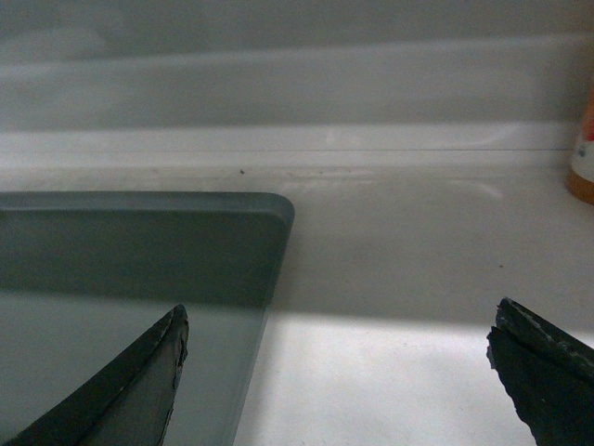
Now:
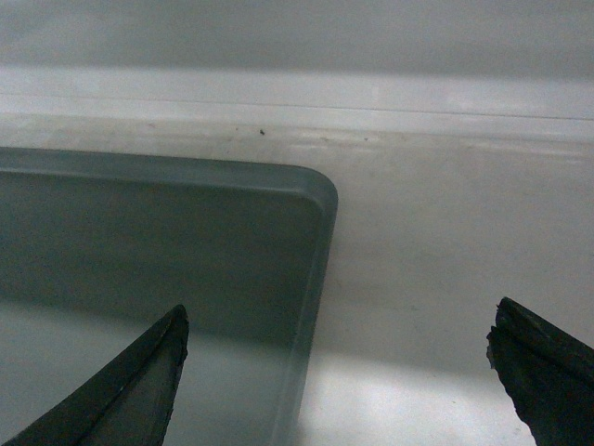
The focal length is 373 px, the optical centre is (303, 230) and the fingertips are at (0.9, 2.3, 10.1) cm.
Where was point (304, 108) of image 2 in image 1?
[275, 152]
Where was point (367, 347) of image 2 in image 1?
[312, 306]
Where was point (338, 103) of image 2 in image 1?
[301, 147]
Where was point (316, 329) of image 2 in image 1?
[274, 297]
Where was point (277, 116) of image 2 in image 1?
[254, 159]
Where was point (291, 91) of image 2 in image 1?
[265, 140]
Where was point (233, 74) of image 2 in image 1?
[219, 130]
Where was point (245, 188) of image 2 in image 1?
[227, 211]
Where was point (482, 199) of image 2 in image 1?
[404, 210]
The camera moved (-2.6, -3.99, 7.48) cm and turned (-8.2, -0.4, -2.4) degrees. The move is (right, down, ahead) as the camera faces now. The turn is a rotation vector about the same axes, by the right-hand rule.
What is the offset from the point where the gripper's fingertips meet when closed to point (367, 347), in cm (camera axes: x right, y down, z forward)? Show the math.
In image 1: (312, 306)
Lens distortion: small
Without the rotation = (312, 306) rotated by (8.2, 0.4, 2.4) degrees = (312, 252)
Shift in y = 252 - 347 = -95 px
Pixels from centre = 252 - 230 = 22 px
Depth = (focal length * move down - pixels from centre * move ahead) / shift = (373 * (-3.99) - 22 * 7.48) / (-95) = (-1488.27 - 164.56) / (-95) = -1652.83 / (-95) = 17.4 cm
Right of the camera = (x - centre x) * depth / focal length = (367 - 303) * 17.4 / 373 = 3.0 cm
Down from the camera = (y - centre y) * depth / focal length = (347 - 230) * 17.4 / 373 = 5.5 cm
From the fingertips = (right, down, depth) - fingertips = (3.0, 5.5, 17.4) - (0.9, 2.3, 10.1) = (2.1, 3.2, 7.3) cm
Is that point where the fingertips would close? no
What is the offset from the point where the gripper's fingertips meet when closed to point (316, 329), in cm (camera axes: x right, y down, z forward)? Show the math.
In image 1: (274, 297)
Lens distortion: small
Without the rotation = (274, 297) rotated by (8.2, 0.4, 2.4) degrees = (275, 242)
Shift in y = 242 - 329 = -87 px
Pixels from centre = 242 - 230 = 12 px
Depth = (focal length * move down - pixels from centre * move ahead) / shift = (373 * (-3.99) - 12 * 7.48) / (-87) = (-1488.27 - 89.76) / (-87) = -1578.03 / (-87) = 18.1 cm
Right of the camera = (x - centre x) * depth / focal length = (316 - 303) * 18.1 / 373 = 0.6 cm
Down from the camera = (y - centre y) * depth / focal length = (329 - 230) * 18.1 / 373 = 4.8 cm
From the fingertips = (right, down, depth) - fingertips = (0.6, 4.8, 18.1) - (0.9, 2.3, 10.1) = (-0.3, 2.5, 8.0) cm
Is that point where the fingertips would close? no
